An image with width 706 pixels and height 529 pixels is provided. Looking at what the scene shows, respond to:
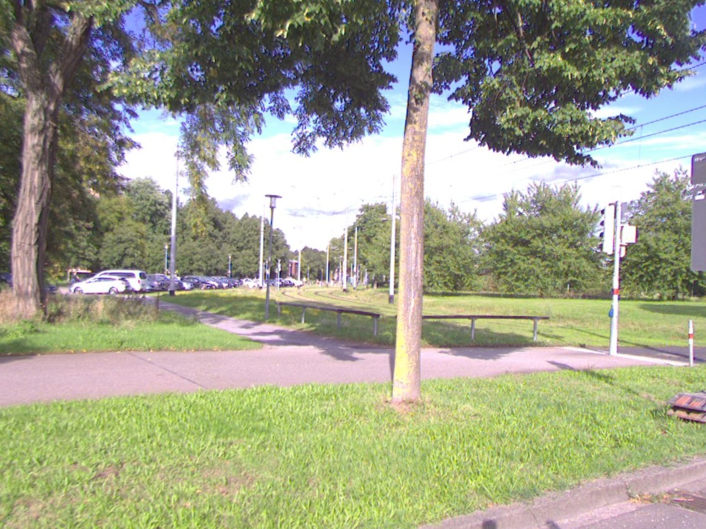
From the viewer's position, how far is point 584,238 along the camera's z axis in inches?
2129

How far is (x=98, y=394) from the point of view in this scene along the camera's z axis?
7.63 metres

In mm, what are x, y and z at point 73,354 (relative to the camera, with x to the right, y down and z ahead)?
(-4528, 1404, 10476)

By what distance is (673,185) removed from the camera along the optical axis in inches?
1996

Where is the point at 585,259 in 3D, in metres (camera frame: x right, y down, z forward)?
(17.83, -0.30, 50.70)

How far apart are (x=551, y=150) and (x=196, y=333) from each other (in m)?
8.34

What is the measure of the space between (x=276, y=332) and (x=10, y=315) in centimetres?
620

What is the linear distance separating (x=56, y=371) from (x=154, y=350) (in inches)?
99.8

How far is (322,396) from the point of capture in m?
7.63

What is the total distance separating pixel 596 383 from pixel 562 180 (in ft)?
156

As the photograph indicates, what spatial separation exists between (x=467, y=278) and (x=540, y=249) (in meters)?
8.22

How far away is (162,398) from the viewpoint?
23.7ft

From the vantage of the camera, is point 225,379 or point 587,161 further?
point 225,379

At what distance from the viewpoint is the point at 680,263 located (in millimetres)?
46846

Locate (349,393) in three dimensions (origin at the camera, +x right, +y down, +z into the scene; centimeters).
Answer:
(-4, 152, 794)

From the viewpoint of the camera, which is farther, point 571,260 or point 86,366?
point 571,260

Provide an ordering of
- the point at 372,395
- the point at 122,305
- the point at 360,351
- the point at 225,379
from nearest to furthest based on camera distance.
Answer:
the point at 372,395 < the point at 225,379 < the point at 360,351 < the point at 122,305

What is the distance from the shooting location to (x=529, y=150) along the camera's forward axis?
28.4 feet

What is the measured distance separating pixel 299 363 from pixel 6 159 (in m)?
12.0

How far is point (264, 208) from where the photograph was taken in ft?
220

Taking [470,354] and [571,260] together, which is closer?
[470,354]

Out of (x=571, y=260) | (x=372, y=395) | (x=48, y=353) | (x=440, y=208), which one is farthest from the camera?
(x=440, y=208)

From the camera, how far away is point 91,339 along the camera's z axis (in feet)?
37.4
